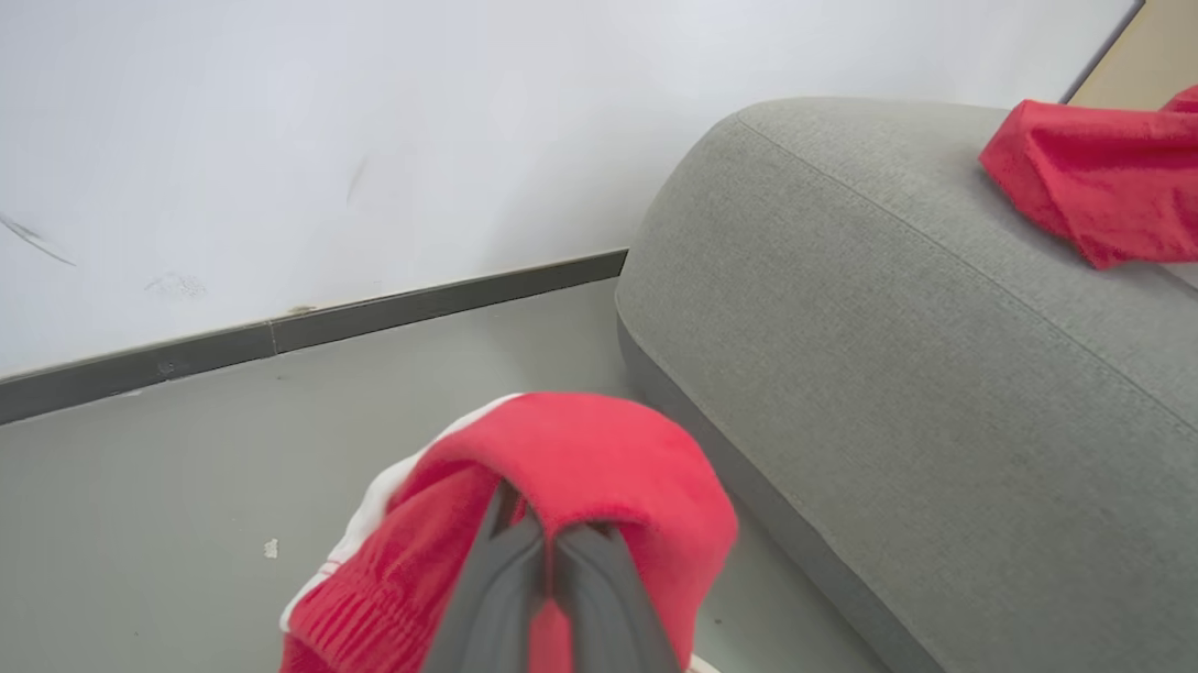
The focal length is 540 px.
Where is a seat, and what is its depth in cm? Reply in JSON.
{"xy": [899, 362], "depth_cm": 34.3}
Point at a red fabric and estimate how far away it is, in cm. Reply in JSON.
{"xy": [558, 472], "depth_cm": 8.4}
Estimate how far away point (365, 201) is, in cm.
51.9
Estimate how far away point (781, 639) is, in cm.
46.0
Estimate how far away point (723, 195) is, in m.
0.43
